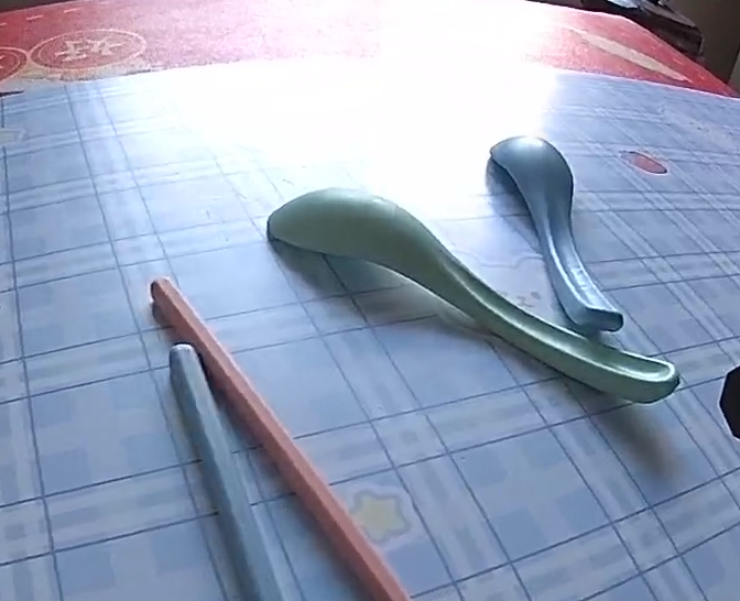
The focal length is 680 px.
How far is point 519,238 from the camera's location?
0.27 metres

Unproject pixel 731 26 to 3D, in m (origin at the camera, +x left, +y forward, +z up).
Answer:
(-1.130, 1.759, 0.892)

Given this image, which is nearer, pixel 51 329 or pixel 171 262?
pixel 51 329

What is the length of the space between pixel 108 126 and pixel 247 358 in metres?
0.17

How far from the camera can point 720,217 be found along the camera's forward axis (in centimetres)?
33.7

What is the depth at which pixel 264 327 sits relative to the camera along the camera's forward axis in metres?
0.20

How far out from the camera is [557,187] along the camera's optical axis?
282 mm

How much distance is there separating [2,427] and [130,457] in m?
0.04

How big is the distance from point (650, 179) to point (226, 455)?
0.29 meters

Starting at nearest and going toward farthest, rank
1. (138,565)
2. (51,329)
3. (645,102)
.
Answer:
(138,565) → (51,329) → (645,102)

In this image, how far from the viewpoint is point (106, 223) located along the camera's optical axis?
232mm

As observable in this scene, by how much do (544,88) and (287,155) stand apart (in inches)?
8.71

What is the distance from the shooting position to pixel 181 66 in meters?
0.37

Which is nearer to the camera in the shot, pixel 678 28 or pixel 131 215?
pixel 131 215

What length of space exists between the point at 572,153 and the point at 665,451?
200 millimetres

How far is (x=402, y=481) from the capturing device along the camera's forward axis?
0.17 m

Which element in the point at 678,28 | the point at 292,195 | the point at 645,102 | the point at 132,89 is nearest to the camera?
the point at 292,195

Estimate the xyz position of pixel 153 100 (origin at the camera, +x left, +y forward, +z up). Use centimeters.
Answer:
(10.3, 32.1, 10.4)

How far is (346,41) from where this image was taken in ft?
1.42

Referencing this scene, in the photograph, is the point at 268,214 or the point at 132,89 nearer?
the point at 268,214

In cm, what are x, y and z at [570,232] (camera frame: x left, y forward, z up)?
(-8.2, 26.8, 3.0)

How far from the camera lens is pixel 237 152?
285mm

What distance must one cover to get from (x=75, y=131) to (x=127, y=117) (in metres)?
0.03
